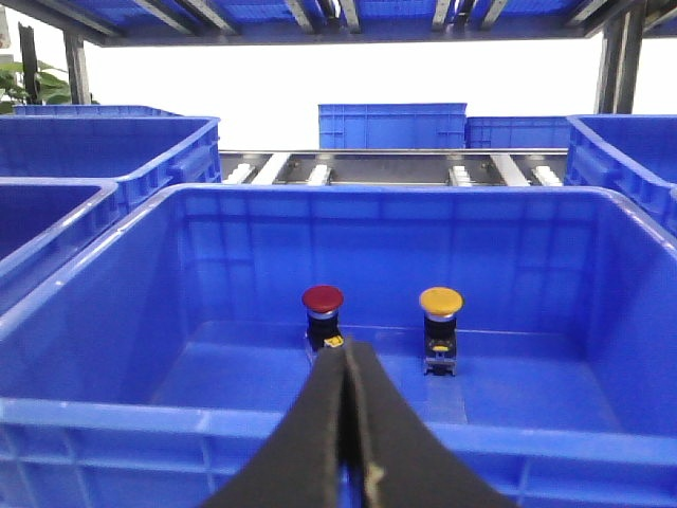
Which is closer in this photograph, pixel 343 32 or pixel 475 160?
pixel 475 160

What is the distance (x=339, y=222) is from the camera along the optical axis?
1.689 feet

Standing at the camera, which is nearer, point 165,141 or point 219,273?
point 219,273

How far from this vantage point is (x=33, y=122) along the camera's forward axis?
855mm

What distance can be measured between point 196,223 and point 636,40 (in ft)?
5.873

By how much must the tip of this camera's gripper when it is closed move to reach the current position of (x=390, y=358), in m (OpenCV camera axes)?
(0.053, 0.084, 0.403)

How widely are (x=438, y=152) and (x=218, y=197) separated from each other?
2.443 ft

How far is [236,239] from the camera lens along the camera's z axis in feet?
1.759

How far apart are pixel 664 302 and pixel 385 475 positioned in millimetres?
376

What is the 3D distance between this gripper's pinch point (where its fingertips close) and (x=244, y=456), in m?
0.139

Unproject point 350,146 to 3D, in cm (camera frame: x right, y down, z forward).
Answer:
(4.6, -28.2, 153.9)

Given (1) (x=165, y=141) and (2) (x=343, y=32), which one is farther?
(2) (x=343, y=32)

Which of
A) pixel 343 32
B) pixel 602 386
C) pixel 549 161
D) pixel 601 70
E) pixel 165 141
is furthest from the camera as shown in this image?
pixel 343 32

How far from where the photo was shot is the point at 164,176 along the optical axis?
0.632 metres

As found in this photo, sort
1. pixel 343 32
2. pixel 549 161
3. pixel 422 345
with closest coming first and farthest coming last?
pixel 422 345 → pixel 549 161 → pixel 343 32

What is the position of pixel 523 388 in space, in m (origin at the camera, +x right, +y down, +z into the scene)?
(0.170, 0.133, 0.475)

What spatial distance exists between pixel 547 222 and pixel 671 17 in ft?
5.655

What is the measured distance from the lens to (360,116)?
4.978 feet

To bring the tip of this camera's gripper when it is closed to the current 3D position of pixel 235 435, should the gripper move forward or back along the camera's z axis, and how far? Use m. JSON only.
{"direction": "forward", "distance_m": 0.108}

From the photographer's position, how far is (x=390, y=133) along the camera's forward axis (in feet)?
4.990

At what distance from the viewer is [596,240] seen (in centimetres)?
48.5

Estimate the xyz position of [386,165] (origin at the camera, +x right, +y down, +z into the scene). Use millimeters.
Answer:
(116, -172, 1172)

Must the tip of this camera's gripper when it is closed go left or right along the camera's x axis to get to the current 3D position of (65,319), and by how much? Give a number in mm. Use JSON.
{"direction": "left", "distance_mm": 181}

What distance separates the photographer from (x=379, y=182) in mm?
1185

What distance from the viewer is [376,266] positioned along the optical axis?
20.88 inches

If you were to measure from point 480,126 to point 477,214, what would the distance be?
1.414m

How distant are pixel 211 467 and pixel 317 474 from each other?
189 millimetres
